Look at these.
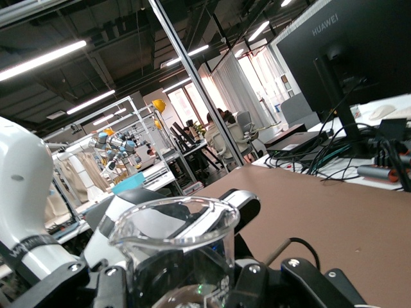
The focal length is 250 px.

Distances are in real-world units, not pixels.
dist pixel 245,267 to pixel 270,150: 113.5 cm.
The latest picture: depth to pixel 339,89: 74.0 cm.
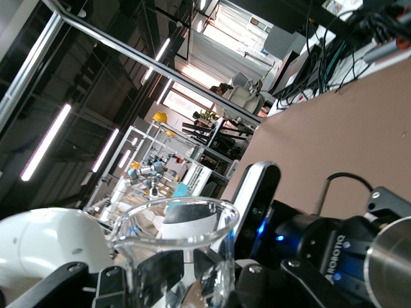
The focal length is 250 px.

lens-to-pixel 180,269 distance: 9.6 cm.
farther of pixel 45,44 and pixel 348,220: Pixel 45,44.
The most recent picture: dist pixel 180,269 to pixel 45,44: 147.9 cm.
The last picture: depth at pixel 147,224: 13.5 cm.
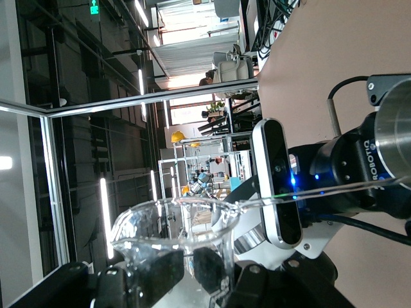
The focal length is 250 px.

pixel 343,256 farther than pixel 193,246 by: 47.3 cm.
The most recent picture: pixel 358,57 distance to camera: 42.0 cm.
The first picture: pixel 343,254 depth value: 42.8 cm.
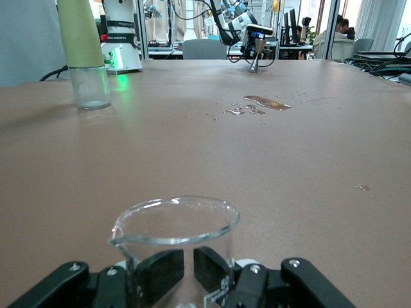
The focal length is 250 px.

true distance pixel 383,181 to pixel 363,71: 107.5 cm.
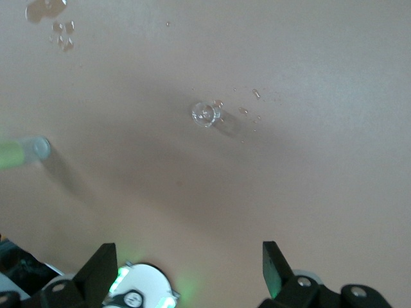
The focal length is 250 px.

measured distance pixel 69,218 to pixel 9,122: 35.3 cm.
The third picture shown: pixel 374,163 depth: 15.3 cm.
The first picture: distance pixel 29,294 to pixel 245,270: 8.4 cm.
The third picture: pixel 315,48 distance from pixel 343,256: 49.0 cm.
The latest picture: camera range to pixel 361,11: 45.9 cm.
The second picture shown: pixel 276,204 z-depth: 22.1 cm.
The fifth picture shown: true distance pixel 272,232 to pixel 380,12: 49.7 cm.
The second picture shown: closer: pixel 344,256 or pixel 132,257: Pixel 132,257.
